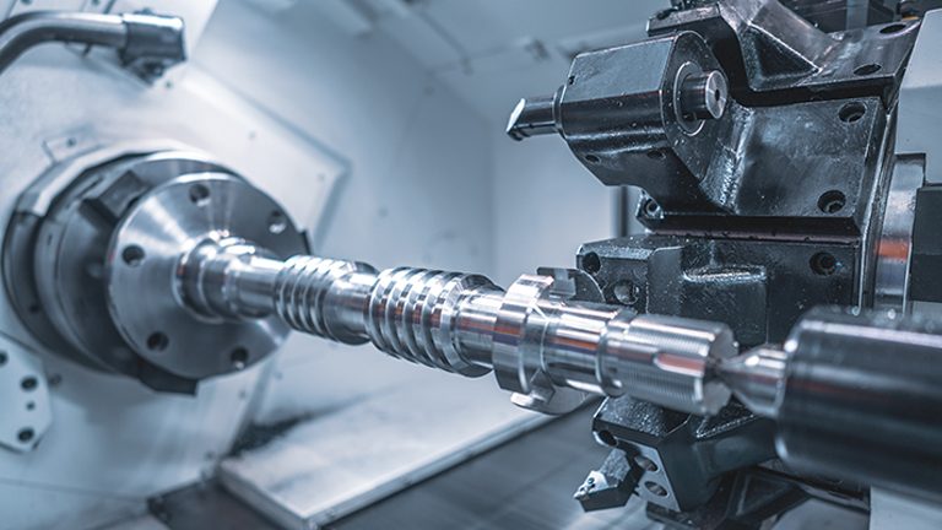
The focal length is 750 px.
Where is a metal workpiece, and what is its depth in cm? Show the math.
Location: (478, 329)
Endpoints: (145, 250), (729, 393)
Span in pixels = √((729 − 145)² + (393 − 250)²) = 601 px
Real span ≈ 34.9 cm
Distance from the camera = focal length × real span ÷ span in pixels = 750 × 34.9 ÷ 601 = 43.6 cm
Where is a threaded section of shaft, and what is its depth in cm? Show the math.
Location: (425, 317)
Endpoints: (369, 295), (491, 331)
Span in pixels = √((491 − 369)² + (331 − 295)²) = 127 px
Real span ≈ 8.1 cm
Distance from the camera = focal length × real span ÷ span in pixels = 750 × 8.1 ÷ 127 = 47.8 cm
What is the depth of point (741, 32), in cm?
49.3
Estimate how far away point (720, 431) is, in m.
0.470
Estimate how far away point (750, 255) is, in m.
0.481
